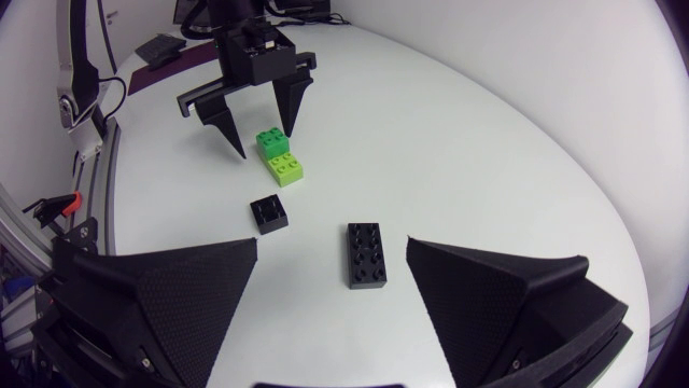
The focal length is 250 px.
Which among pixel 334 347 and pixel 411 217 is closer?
pixel 334 347

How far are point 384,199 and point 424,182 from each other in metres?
0.066

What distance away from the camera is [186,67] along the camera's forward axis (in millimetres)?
558

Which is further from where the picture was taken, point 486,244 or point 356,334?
point 486,244

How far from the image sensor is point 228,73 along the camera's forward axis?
21.6 centimetres

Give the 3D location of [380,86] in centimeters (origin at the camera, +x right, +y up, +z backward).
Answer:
(9.5, 19.9, -48.4)

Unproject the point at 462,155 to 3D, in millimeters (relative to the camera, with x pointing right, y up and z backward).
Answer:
(203, 41, -353)

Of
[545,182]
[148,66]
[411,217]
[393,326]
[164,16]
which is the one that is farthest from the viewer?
[164,16]

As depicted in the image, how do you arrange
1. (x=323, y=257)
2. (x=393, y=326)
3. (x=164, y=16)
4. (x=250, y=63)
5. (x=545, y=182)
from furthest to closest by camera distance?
1. (x=164, y=16)
2. (x=545, y=182)
3. (x=323, y=257)
4. (x=393, y=326)
5. (x=250, y=63)

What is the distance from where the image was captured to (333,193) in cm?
28.7

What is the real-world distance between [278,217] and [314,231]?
41mm

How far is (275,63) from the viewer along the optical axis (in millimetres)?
176

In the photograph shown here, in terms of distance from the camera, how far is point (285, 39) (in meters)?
0.184

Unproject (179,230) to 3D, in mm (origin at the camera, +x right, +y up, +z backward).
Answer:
(-179, -56, -236)

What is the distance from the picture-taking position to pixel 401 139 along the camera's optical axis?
366 millimetres

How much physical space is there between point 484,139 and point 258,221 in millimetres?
405

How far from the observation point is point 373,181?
0.995 feet

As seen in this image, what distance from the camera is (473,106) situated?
47.8cm

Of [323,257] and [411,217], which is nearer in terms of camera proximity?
[323,257]

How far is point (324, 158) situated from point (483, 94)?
0.504m

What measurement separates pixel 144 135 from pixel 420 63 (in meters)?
0.710

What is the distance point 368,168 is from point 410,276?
0.150m

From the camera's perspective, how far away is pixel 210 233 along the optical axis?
239 mm
